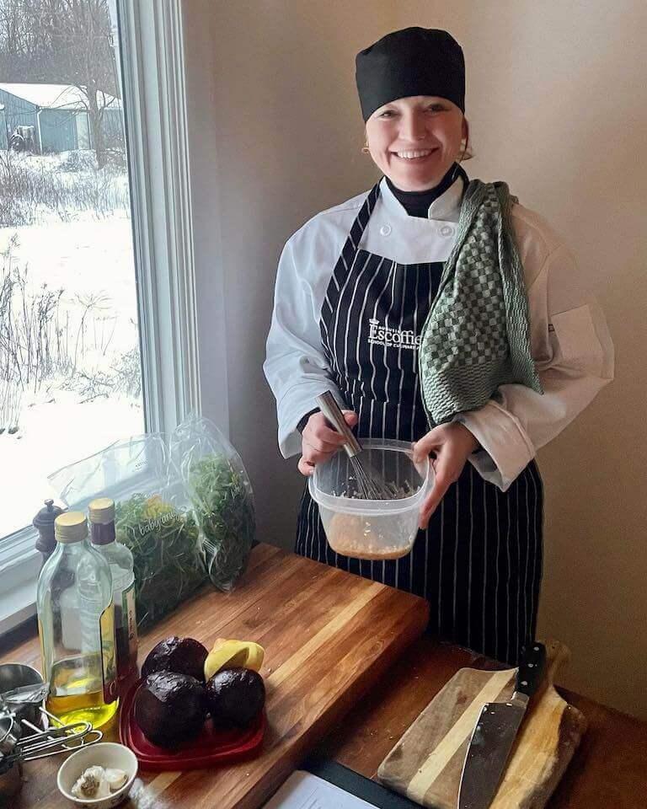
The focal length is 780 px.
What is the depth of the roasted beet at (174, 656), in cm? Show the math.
Edge pixels: (146, 657), (205, 659)
Real span: about 6.7 cm
Apparent span = sqrt((205 - 146)^2 + (659 - 657)^2) = 59 px
Distance = focal length * real span / apparent span = 780 * 6.7 / 59 = 88.6 cm
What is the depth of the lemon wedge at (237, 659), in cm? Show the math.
Edge pixels: (204, 662), (264, 651)
Real span: about 6.8 cm
Apparent span = sqrt((264 - 204)^2 + (662 - 651)^2) = 61 px
Distance = focal length * real span / apparent span = 780 * 6.8 / 61 = 87.0 cm
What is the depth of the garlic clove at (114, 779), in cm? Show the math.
Edge pixels: (112, 768), (112, 793)
Real span: about 2.4 cm
Apparent span = 793 - 768 = 25 px
Distance = focal length * real span / apparent span = 780 * 2.4 / 25 = 74.9 cm
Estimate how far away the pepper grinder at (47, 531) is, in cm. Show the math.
Edge pixels: (54, 504), (42, 563)
Real span: about 7.0 cm
Apparent span = sqrt((54 - 42)^2 + (563 - 504)^2) = 60 px
Distance = focal length * real span / apparent span = 780 * 7.0 / 60 = 91.0 cm
